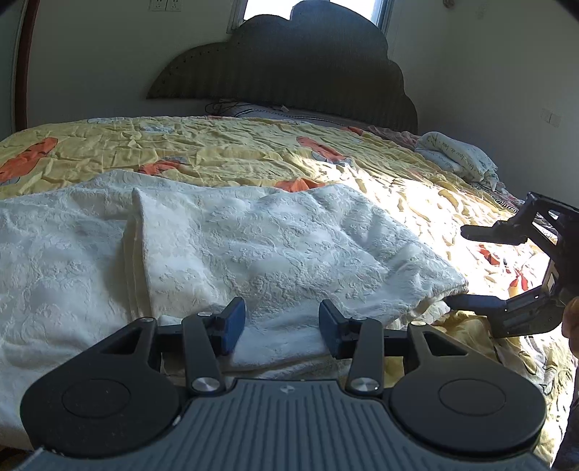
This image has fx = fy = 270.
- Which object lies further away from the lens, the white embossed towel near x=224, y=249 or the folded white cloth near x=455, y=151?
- The farther one is the folded white cloth.
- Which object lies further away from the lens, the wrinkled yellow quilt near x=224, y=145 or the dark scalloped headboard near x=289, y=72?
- The farther one is the dark scalloped headboard.
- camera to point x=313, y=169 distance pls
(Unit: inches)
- That's 16.9 in.
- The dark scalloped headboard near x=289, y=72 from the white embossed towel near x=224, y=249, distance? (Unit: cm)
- Looks like 154.3 cm.
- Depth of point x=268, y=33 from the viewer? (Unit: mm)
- About 1185 mm from the camera.
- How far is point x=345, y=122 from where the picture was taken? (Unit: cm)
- 161.8 cm.
